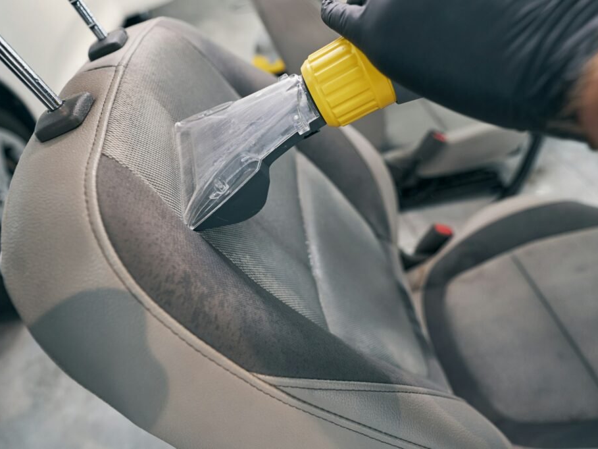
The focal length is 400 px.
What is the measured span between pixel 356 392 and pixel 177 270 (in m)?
0.22

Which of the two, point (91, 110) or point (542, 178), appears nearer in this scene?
point (91, 110)

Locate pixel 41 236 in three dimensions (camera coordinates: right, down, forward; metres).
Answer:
(-0.21, 0.01, 0.33)

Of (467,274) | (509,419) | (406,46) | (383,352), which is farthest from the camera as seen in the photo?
(467,274)

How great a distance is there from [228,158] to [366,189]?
0.43 meters

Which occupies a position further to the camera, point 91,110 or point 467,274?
point 467,274

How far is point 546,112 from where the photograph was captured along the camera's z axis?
298 millimetres

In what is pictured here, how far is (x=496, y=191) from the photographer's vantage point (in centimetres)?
152

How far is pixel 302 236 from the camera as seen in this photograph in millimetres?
584

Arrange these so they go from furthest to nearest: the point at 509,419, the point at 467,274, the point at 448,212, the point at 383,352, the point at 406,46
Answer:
the point at 448,212 > the point at 467,274 > the point at 509,419 > the point at 383,352 > the point at 406,46

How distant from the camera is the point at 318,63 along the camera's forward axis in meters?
0.38

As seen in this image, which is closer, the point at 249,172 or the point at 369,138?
the point at 249,172

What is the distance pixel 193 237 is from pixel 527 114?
302 mm

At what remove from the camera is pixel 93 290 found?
322 millimetres

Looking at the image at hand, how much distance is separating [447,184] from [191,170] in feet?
4.02

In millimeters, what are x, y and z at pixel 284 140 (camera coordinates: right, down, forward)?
(-15, -87, 415)

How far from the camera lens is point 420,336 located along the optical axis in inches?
29.9

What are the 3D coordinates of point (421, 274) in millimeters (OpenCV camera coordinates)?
(279, 114, 904)

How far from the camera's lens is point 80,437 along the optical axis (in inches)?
41.3

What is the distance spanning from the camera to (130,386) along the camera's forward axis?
34cm

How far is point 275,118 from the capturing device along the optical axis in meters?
0.42

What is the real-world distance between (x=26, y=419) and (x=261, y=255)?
3.46 ft

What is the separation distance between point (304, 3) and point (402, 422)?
2.76 feet
